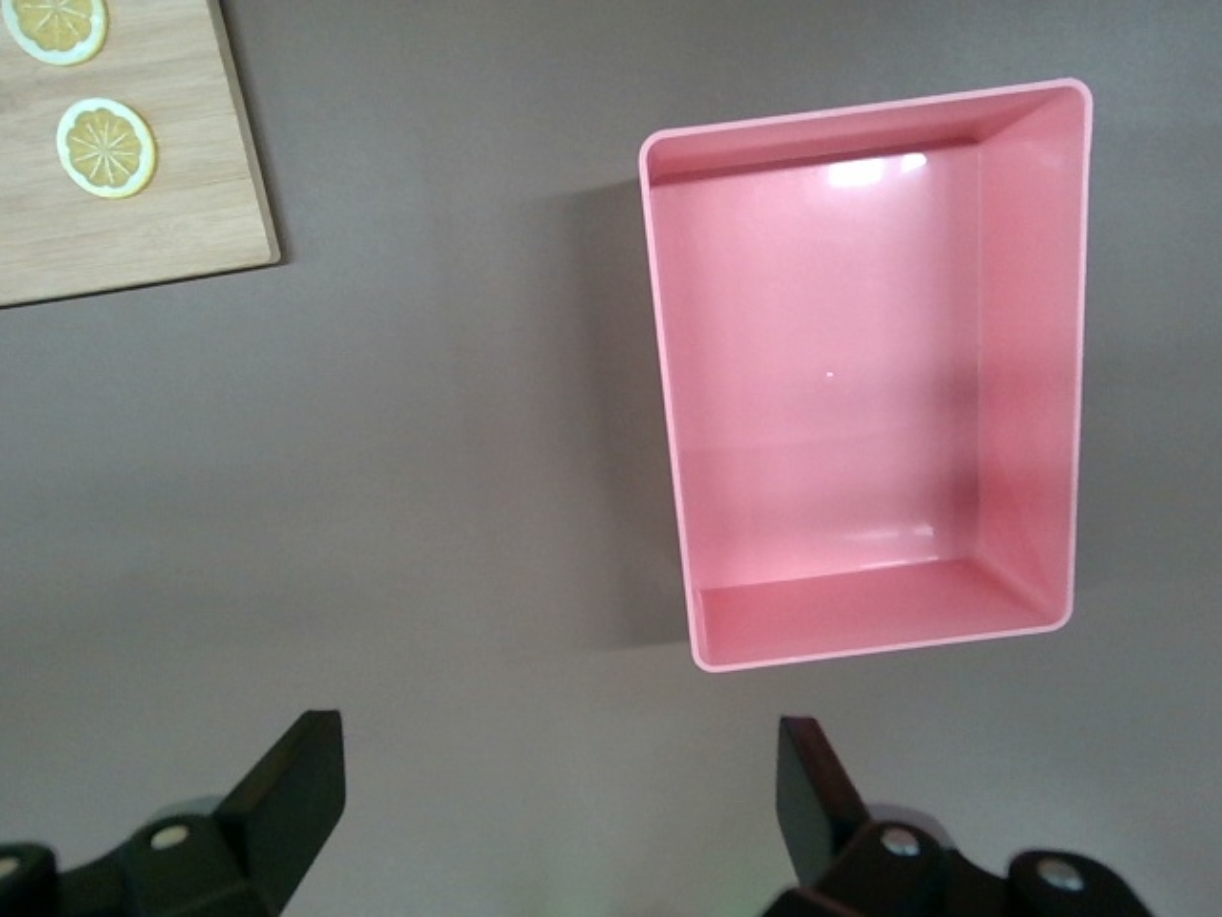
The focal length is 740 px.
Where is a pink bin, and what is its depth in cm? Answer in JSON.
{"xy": [860, 629], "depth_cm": 49.2}
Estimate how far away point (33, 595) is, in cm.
55.6
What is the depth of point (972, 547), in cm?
56.4
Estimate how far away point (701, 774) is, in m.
0.61
